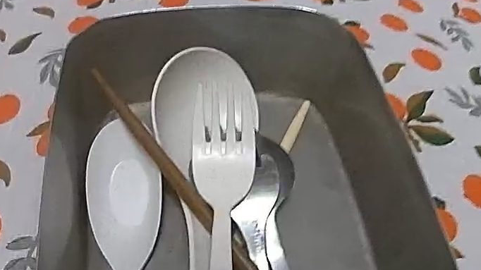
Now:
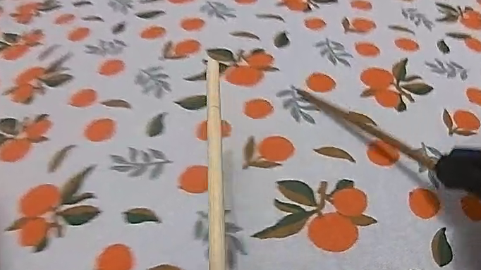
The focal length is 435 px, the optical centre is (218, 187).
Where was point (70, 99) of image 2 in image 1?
[379, 17]
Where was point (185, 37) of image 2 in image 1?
[466, 5]
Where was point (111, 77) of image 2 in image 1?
[413, 13]
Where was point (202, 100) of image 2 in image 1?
out of view
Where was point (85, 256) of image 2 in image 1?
[450, 179]
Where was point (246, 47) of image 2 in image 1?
out of view
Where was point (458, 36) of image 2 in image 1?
out of view
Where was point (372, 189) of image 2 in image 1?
out of view
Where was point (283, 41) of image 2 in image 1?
out of view
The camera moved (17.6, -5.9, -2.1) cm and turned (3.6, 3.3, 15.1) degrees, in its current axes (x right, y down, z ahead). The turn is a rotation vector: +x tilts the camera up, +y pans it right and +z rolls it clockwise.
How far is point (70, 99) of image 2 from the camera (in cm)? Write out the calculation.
In image 1: (379, 17)
Lens distortion: too large to triangulate
Depth ~ 30.9 cm
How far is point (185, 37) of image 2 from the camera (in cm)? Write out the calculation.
In image 1: (466, 5)
Lens distortion: too large to triangulate
Depth ~ 34.5 cm
